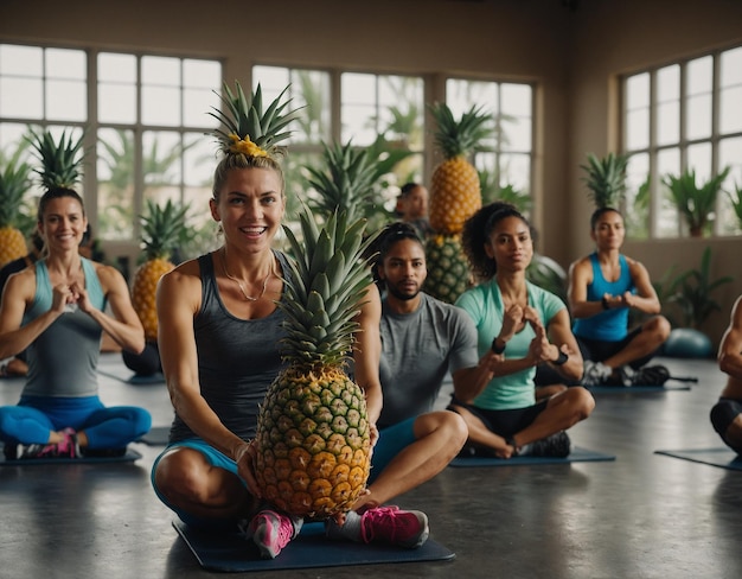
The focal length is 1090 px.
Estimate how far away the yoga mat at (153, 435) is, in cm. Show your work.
Edges: (139, 439), (169, 439)
Actual size ≈ 15.0 cm
Size in the image = 169 − 139 = 30 px
Depth = focal length × actual size ÷ size in the image = 1090 × 15.0 ÷ 30 = 545.0 cm
